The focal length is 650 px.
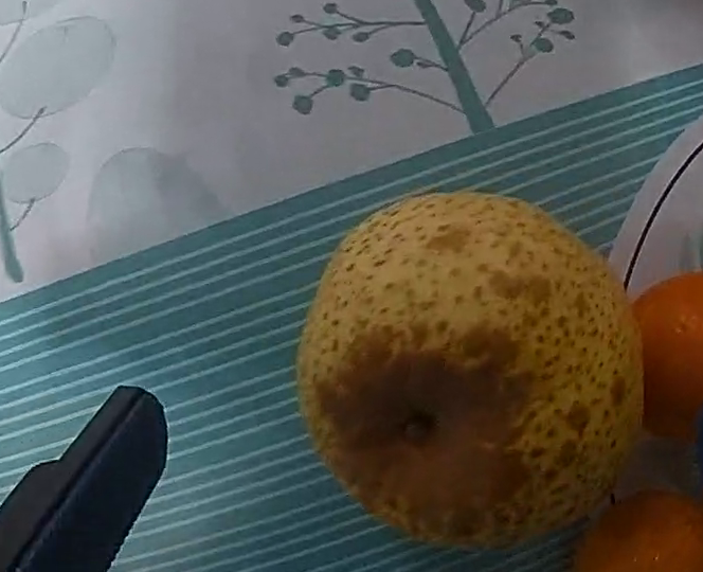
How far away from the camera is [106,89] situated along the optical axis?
16.0 centimetres

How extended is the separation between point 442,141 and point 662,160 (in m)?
0.064

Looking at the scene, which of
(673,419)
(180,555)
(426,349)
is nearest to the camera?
(426,349)

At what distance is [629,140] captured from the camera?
16.5 centimetres

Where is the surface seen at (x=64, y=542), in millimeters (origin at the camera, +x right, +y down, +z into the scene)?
(-42, 38, 83)

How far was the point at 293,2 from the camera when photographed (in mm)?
163

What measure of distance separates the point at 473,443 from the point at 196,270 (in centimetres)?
8.4

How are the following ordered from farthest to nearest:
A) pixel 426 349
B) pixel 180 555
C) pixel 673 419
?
pixel 180 555 → pixel 673 419 → pixel 426 349

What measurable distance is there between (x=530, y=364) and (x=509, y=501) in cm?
2.5

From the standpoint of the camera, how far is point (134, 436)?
10.9 cm

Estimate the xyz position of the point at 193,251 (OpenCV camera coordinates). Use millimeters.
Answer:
(-39, -8, 159)

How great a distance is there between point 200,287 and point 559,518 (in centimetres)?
9.8

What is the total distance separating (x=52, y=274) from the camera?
157 mm

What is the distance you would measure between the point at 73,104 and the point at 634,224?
155 mm

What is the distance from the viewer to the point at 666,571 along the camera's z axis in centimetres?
12.5

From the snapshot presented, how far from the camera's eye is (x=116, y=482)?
0.331 feet

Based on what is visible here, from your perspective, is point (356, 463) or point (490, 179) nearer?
point (356, 463)

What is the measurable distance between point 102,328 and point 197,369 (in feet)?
0.088

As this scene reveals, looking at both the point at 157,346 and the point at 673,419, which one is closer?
the point at 673,419

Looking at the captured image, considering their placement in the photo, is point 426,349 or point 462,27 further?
point 462,27

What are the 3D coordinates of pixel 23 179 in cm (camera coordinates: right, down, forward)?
(-8.9, -2.6, 15.8)

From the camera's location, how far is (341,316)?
11.4 cm

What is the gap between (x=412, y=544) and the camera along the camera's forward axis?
157 mm
